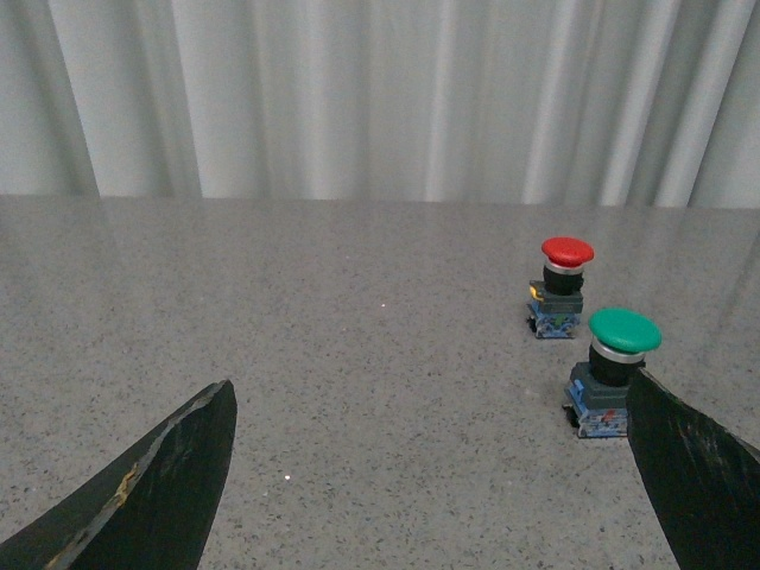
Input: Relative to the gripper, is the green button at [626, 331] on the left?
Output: no
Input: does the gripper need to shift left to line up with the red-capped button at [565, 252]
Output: no
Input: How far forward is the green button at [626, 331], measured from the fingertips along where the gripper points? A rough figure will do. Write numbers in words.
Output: one hundred forty-two millimetres
